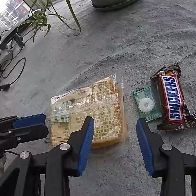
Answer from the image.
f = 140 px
How far away does point (28, 96) sit from the point where this was shot? (in cm) Roughly is fine. Answer in a sentence.
The z-distance from the camera to point (28, 96) is 30 cm.

What's the depth to the green-wrapped mint at (145, 104)? (in cm) Roughly is fine. Answer in a sentence.
The range from the camera to the green-wrapped mint at (145, 104) is 15 cm.

At what distance from the camera does the power strip at (18, 41) appear? (in cm) Roughly is fine. Answer in a sentence.
In this image, the depth of the power strip at (18, 41) is roughly 45 cm.

I want the one farther from the camera, point (135, 167) or point (12, 98). Answer in a sentence.
Depth comparison of point (135, 167) and point (12, 98): the farther is point (12, 98).

